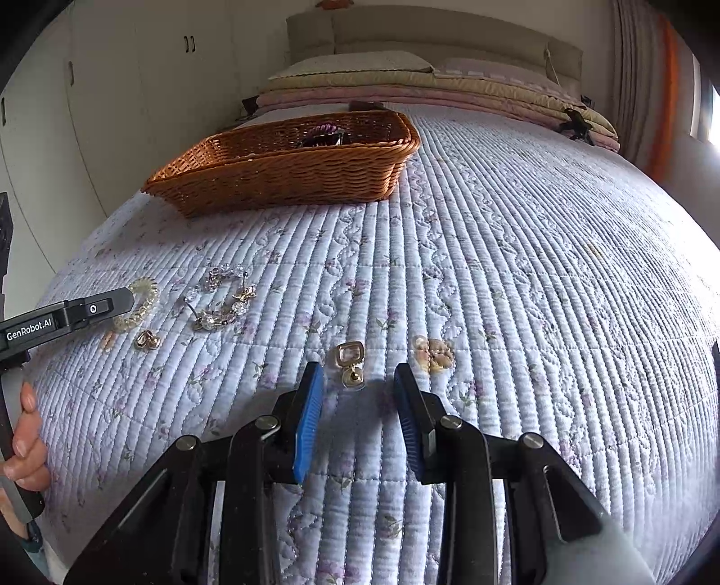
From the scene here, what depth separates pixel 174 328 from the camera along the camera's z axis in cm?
15.6

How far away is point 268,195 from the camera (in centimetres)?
23.9

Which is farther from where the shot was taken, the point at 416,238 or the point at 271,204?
the point at 271,204

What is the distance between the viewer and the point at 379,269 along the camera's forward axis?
182 mm

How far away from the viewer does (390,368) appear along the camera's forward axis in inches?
5.18

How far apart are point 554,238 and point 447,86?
1.023 m

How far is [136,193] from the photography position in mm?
399

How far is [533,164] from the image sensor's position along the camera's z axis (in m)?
0.364

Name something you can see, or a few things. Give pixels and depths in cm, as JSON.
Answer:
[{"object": "gold earring", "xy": [351, 365], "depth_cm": 13.3}, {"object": "basket", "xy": [288, 176], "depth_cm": 21.5}]

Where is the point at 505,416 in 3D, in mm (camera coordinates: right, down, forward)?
(69, 55, 108)

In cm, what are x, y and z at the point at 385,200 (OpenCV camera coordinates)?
(2.5, -9.3, 24.9)

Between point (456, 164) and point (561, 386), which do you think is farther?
point (456, 164)

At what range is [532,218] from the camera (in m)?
0.226

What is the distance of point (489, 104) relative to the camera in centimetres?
82.4

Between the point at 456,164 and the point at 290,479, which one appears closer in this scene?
the point at 290,479

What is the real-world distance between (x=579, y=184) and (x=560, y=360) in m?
0.391

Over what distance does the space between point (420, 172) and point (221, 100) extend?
6.173 feet

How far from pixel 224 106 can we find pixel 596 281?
2.116m
